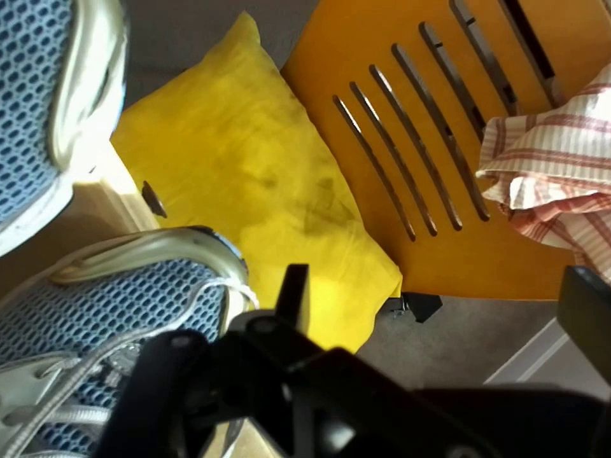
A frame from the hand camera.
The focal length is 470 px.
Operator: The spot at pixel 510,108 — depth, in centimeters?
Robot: 41.4 centimeters, roughly.
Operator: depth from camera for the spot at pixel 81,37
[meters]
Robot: Close to 0.166 meters.
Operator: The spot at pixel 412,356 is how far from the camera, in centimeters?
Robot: 116.0 centimeters from the camera.
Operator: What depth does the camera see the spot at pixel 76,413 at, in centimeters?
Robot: Roughly 18.0 centimeters from the viewpoint.
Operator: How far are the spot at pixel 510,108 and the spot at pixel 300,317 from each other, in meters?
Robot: I get 0.366 meters.
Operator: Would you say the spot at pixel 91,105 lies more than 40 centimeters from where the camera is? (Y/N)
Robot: N.
